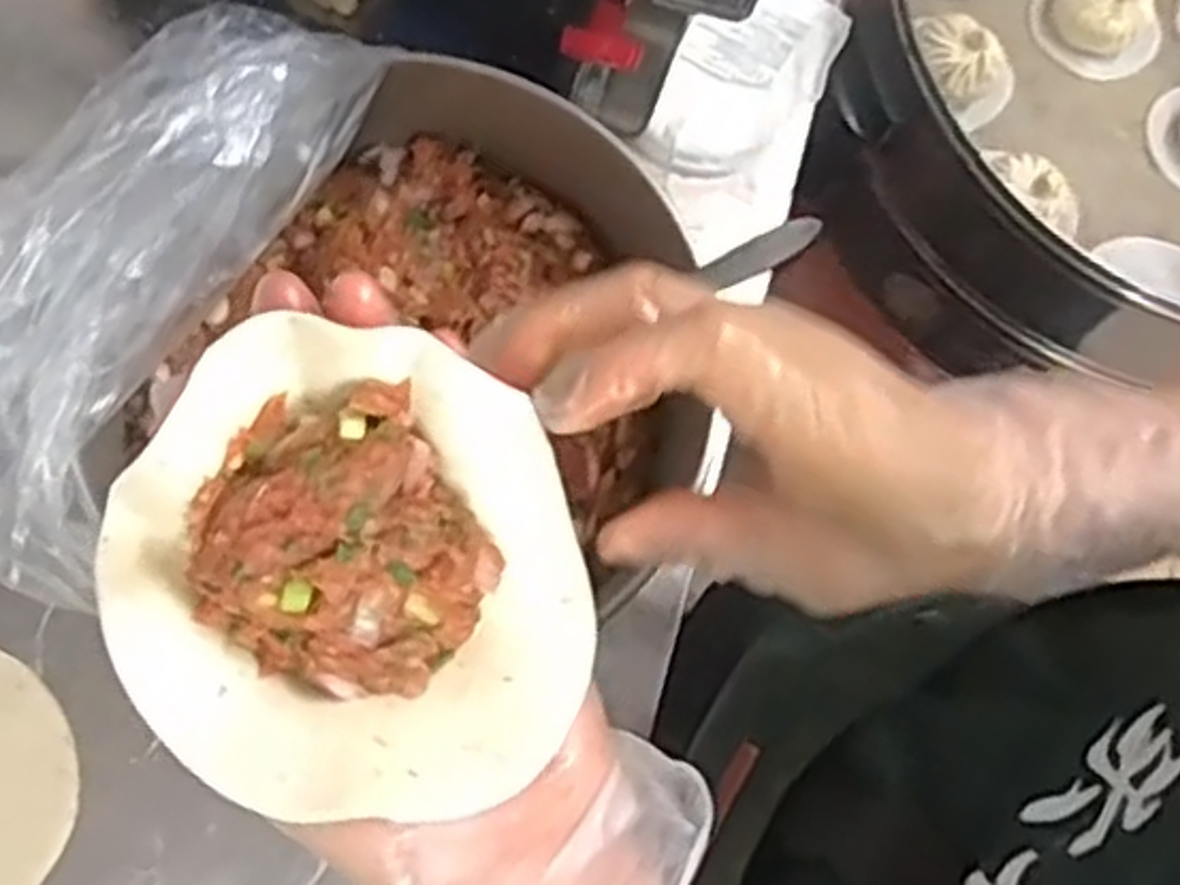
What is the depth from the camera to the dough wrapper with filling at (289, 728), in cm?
29.5
